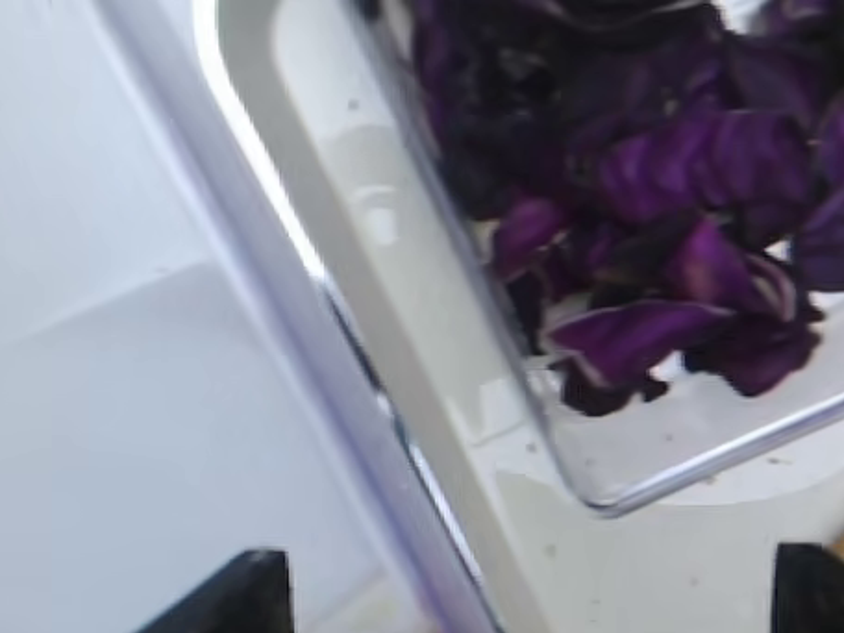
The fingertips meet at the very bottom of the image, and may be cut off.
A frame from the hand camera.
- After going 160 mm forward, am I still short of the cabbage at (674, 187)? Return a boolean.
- false
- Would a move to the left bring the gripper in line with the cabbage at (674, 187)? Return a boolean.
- false
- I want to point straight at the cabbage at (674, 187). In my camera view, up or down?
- up
